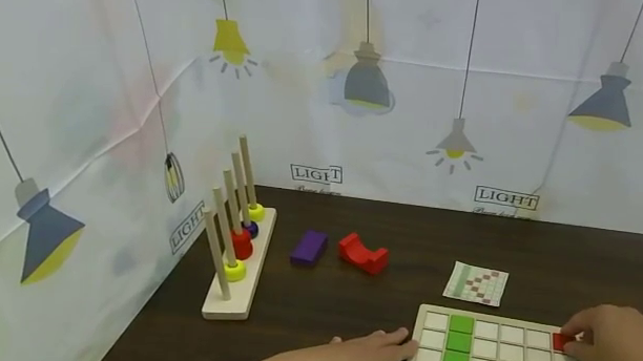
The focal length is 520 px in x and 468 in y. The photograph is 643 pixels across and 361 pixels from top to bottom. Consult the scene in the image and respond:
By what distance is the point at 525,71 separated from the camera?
1.974 ft

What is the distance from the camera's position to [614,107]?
583 mm

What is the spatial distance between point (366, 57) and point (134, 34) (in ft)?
0.895

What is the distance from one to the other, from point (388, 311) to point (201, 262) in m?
0.263

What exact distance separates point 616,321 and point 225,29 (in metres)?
0.595

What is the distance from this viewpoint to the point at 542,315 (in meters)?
0.566

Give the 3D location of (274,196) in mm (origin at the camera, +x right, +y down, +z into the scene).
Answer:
(-72, 30, 843)

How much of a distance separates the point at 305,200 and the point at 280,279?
0.191m

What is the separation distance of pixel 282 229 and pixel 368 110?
0.768ft

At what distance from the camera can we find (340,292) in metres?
0.640

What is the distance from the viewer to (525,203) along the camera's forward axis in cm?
72.3

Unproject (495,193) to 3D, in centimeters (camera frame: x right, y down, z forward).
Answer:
(25.4, 1.9, 73.4)

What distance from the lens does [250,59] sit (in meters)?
0.724

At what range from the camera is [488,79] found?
624mm

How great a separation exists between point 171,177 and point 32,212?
0.245 meters

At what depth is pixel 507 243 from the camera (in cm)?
70.0

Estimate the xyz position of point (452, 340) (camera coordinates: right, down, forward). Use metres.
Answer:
(0.145, 0.197, 0.546)

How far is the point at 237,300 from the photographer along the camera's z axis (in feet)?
2.036
